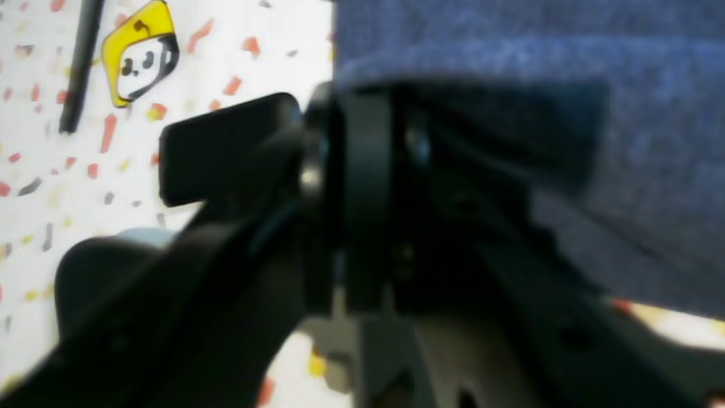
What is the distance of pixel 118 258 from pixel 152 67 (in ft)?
0.339

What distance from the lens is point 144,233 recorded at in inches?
9.85

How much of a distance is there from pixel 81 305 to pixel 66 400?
0.174 m

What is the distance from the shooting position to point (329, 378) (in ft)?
0.651

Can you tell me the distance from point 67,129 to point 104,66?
0.124ft

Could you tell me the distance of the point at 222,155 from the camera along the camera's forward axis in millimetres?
230

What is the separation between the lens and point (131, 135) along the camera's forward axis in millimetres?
265

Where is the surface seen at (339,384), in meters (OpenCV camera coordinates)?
(-0.008, 0.062, 0.196)

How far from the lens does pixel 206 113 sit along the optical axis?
24.3 centimetres

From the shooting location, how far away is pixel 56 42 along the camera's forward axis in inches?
12.08

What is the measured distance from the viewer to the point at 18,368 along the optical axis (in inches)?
10.77

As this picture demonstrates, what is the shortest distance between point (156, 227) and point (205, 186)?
35mm

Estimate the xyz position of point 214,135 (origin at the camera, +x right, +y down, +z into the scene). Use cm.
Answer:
(-6.3, -3.0, 23.4)

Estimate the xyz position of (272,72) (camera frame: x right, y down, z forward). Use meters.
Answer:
(-0.038, -0.055, 0.230)

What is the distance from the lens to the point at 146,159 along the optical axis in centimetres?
25.7

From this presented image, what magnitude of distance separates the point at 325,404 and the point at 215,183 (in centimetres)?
9.7

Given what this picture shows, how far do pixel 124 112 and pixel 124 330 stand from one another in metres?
0.232

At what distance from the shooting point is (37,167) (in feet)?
0.971
